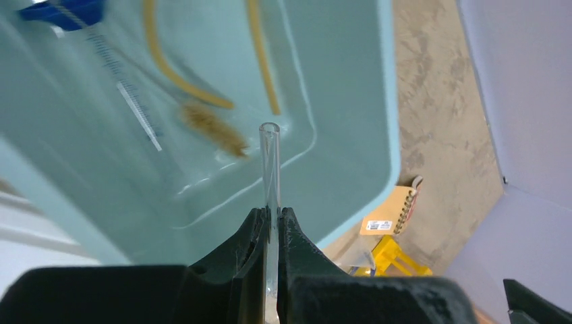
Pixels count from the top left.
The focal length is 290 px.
farther of the spot at (407, 100) and the spot at (311, 180) = the spot at (407, 100)
farther of the spot at (11, 171) and the spot at (75, 16) = the spot at (75, 16)
farther of the spot at (212, 109) and the spot at (485, 23) = the spot at (485, 23)
the spot at (138, 102) depth estimate = 25 cm
direct distance the spot at (138, 102)–the spot at (212, 109) = 7 cm
